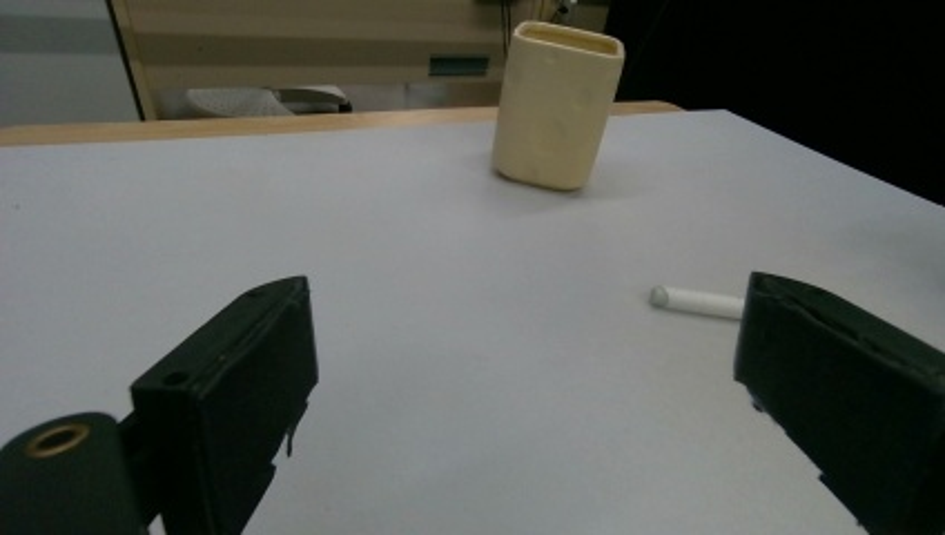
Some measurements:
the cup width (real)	79 mm
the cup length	130 mm
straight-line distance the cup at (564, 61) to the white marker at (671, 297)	175 mm
